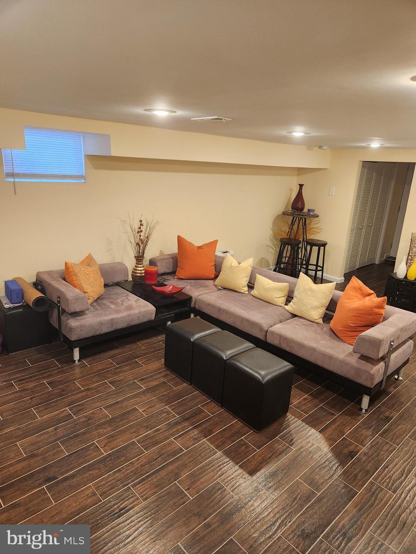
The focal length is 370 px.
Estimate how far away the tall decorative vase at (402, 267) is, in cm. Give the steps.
Edge pixels: (404, 256), (400, 278)
True size ≈ 32.5 cm
Apparent size = √((404 − 400)² + (278 − 256)²) = 22 px
Distance = focal length × true size ÷ apparent size = 370 × 32.5 ÷ 22 = 546.6 cm
